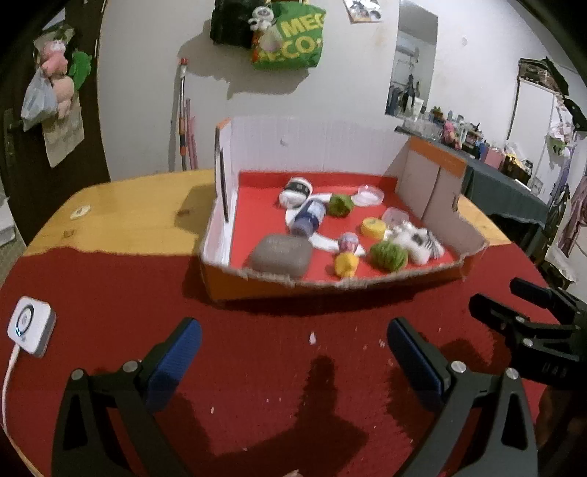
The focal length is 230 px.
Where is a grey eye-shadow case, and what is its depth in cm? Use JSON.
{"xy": [280, 253], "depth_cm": 18.0}
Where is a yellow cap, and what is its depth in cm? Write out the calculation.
Location: (372, 228)
Endpoints: (361, 223), (385, 232)
Apparent span = √((385 − 361)² + (232 − 223)²) = 26 px
Physical span ≈ 2.9 cm
Distance from the camera = focal length × physical span ÷ apparent span = 230 × 2.9 ÷ 26 = 25.7 cm
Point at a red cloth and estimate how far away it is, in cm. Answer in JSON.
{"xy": [275, 367], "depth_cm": 13.7}
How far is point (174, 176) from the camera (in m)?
0.37
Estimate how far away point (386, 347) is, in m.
0.15
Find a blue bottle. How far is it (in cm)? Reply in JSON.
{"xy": [308, 218], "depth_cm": 22.7}
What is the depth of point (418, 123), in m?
1.01
